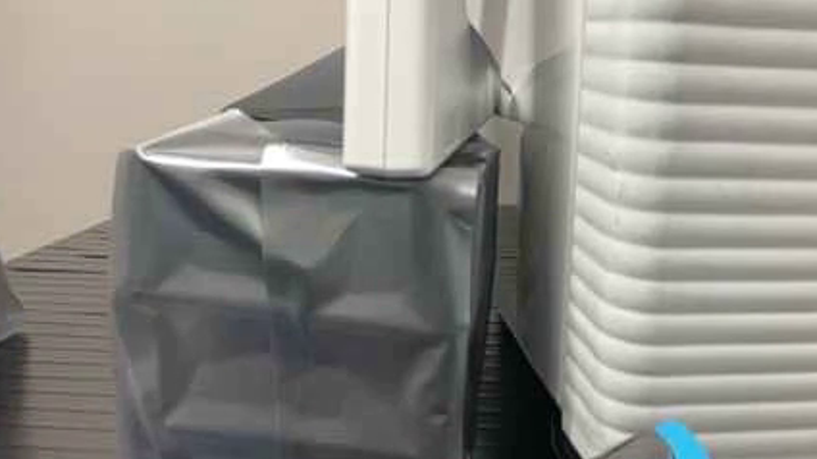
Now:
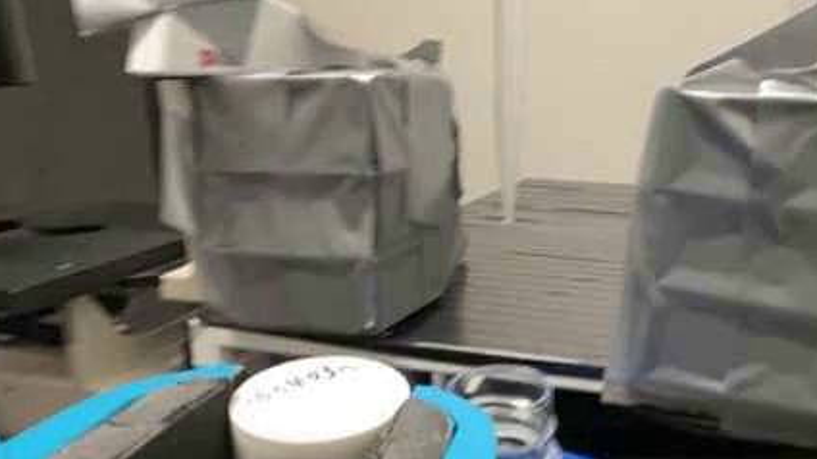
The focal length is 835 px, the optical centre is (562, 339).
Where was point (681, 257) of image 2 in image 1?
[191, 386]
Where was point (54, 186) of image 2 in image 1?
out of view
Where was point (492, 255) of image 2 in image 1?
[66, 317]
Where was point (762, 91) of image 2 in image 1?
[265, 161]
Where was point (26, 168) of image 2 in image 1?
out of view
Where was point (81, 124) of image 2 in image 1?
out of view
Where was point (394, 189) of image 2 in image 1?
out of view
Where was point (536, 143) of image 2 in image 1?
hidden
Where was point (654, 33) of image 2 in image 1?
[318, 22]
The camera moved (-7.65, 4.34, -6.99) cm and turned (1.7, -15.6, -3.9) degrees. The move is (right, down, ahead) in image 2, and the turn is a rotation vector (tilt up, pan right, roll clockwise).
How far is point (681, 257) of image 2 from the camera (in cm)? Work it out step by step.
Same point in image 1: (191, 386)
Lens distortion: small
Corrected for the turn = (191, 386) rotated by (-1.7, 15.6, 3.9) degrees = (436, 390)
Parallax in x = 436 - 681 = -245 px
Pixels from centre = 436 - 562 = -126 px
Depth = (focal length * move right - pixels from centre * move ahead) / parallax = (835 * (-7.65) - (-126) * (-6.99)) / (-245) = (-6387.75 - 880.74) / (-245) = -7268.49 / (-245) = 29.7 cm
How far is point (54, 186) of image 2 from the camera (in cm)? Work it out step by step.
Same point in image 1: out of view, so can't triangulate
Estimated depth: about 103.8 cm
